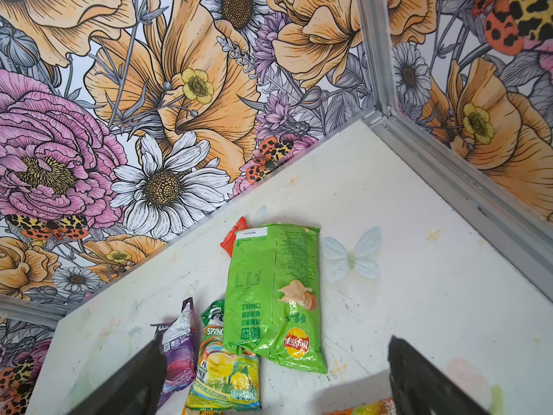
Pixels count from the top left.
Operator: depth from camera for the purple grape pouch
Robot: 42.8 centimetres.
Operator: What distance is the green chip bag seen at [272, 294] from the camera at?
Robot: 36.9 centimetres.
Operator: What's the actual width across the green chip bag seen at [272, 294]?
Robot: 15.7 centimetres.
